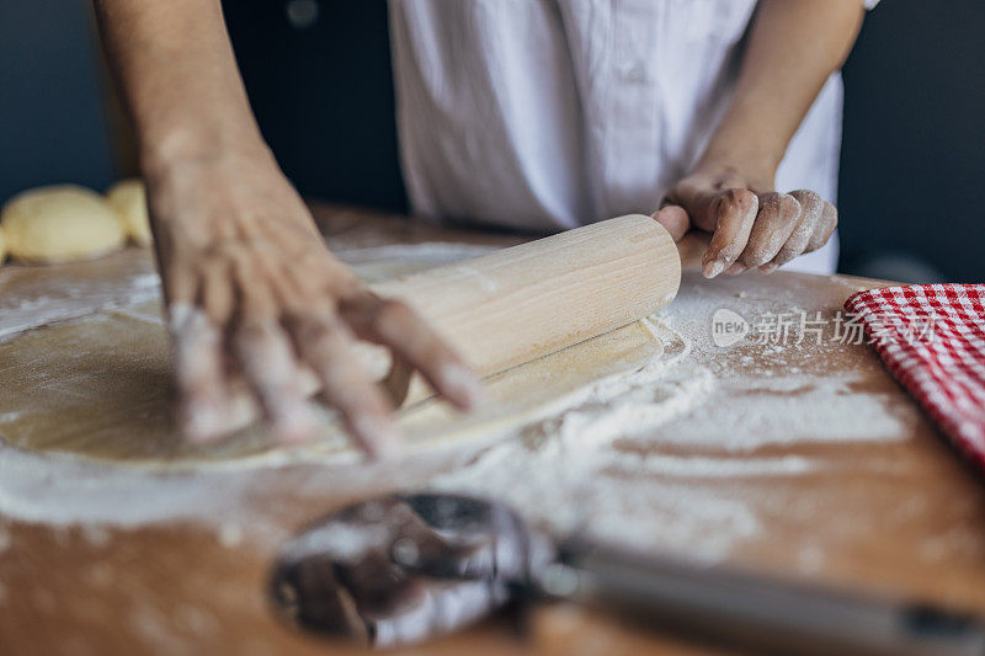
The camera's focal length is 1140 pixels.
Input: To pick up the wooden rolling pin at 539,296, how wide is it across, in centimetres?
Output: Approximately 5.8 cm.
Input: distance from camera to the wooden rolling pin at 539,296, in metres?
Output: I'd estimate 0.583 m.
